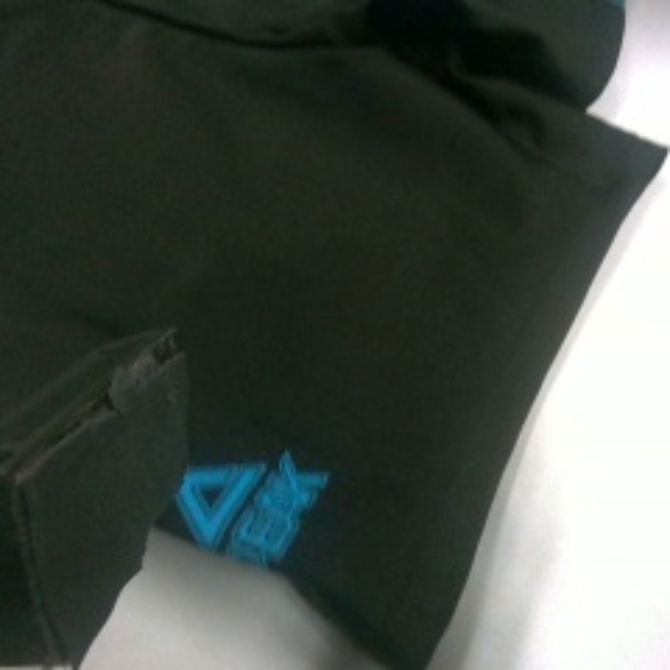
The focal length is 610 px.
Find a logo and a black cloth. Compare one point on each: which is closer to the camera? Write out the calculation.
Logo: pixel (241, 509), depth: about 14.1 cm
Black cloth: pixel (319, 182), depth: about 20.0 cm
Compare the depths: 14.1 < 20.0
Closer: logo
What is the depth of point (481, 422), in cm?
17.0
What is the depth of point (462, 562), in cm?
15.0
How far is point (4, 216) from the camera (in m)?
0.174
